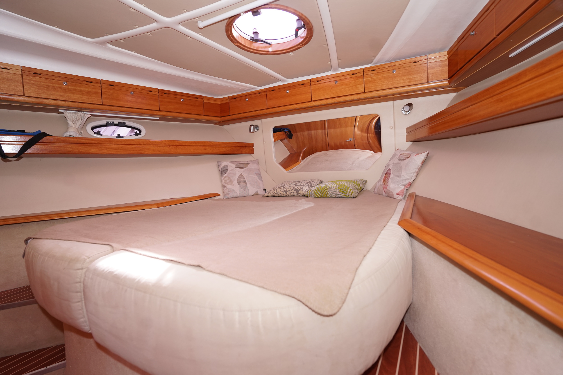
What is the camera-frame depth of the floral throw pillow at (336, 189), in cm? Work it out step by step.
Edges: (311, 188), (363, 188)
Real size parallel to the image plane ≈ 42.5 cm
Apparent size = 363 - 311 = 52 px
Focal length ≈ 270 px
Distance = focal length × real size / apparent size = 270 × 42.5 / 52 = 220.7 cm
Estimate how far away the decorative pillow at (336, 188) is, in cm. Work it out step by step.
Edges: (310, 188), (363, 188)
Real size parallel to the image plane ≈ 42.7 cm
Apparent size = 363 - 310 = 53 px
Distance = focal length × real size / apparent size = 270 × 42.7 / 53 = 217.5 cm
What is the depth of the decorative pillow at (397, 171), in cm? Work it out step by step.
Edges: (373, 192), (428, 151)
Real size parallel to the image plane ≈ 47.5 cm
Apparent size = √((428 - 373)² + (192 - 151)²) = 69 px
Distance = focal length × real size / apparent size = 270 × 47.5 / 69 = 185.9 cm
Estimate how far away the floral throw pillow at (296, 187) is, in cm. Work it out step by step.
Edges: (262, 195), (323, 180)
Real size parallel to the image plane ≈ 54.4 cm
Apparent size = √((323 - 262)² + (195 - 180)²) = 63 px
Distance = focal length × real size / apparent size = 270 × 54.4 / 63 = 233.1 cm
